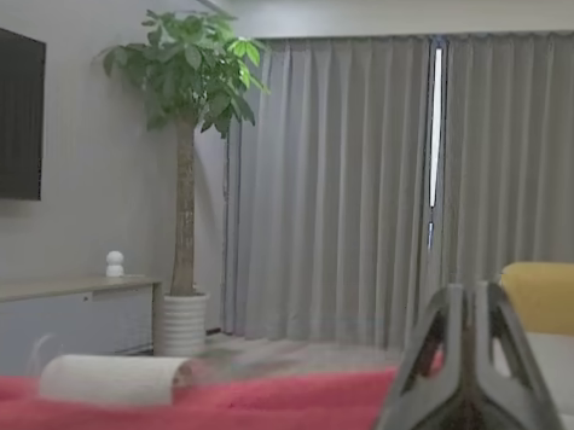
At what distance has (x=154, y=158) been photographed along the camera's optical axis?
379.8 centimetres

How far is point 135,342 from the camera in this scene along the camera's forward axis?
3.139 m

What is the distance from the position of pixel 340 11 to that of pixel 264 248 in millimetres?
1624

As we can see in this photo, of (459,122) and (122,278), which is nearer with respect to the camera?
(122,278)

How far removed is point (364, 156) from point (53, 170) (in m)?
1.706

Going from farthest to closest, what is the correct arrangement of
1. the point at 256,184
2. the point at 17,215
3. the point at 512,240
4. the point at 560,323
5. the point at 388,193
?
the point at 256,184 > the point at 388,193 > the point at 512,240 > the point at 17,215 > the point at 560,323

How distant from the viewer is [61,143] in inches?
127.71

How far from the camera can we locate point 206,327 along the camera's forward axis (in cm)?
420.5

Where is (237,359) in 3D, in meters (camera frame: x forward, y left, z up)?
(3.552, 0.271, -0.821)

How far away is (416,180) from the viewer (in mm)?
3740

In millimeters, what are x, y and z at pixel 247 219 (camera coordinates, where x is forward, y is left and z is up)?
(4292, 252, -31)

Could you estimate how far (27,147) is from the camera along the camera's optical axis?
9.741 ft

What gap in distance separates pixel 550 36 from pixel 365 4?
118.2cm

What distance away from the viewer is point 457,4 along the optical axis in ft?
11.700

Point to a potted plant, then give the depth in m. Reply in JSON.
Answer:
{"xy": [185, 75], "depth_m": 3.437}

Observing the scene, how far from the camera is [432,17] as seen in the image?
3642mm

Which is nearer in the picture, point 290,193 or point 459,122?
point 459,122

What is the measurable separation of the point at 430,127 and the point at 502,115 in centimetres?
45.8
